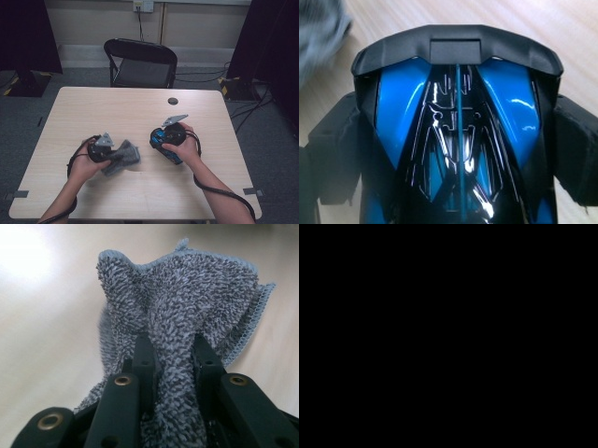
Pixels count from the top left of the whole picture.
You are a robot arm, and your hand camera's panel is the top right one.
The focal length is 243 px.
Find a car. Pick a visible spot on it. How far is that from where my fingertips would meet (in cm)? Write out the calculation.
Where the fingertips would meet: pixel (448, 104), depth ≈ 11.2 cm
Car: pixel (400, 95), depth ≈ 7.5 cm
Forward = object depth - fingertip depth = 7.5 - 11.2 = -3.7 cm
Right of the fingertips ≈ -1.8 cm
Down from the fingertips ≈ -0.5 cm
Straight-line distance = √(forward² + right² + down²) = √((-3.7)² + (-1.8)² + (-0.5)²) = 4.1 cm
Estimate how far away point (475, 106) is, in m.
0.073
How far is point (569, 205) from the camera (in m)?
0.124
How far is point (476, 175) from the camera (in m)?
0.071
